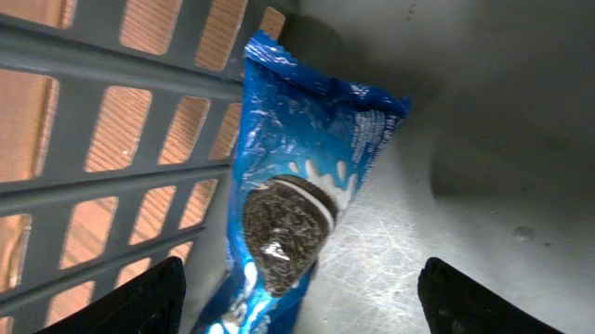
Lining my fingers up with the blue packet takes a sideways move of 0.3 inches right.
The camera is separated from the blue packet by 3.9 inches.
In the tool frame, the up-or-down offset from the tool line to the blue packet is 1.7 inches up.
